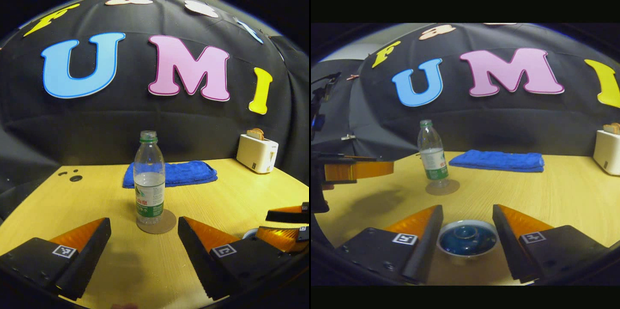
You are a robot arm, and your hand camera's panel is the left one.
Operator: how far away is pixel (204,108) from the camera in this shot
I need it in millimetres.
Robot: approx. 513 mm
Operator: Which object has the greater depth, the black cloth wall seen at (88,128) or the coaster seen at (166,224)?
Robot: the black cloth wall
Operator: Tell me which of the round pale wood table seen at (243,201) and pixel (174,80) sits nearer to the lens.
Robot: the round pale wood table seen at (243,201)
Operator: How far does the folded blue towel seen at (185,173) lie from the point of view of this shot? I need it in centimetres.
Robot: approx. 49.8 cm
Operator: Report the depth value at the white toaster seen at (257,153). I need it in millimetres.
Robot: approx. 511 mm
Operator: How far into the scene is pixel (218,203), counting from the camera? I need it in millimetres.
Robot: approx. 358 mm
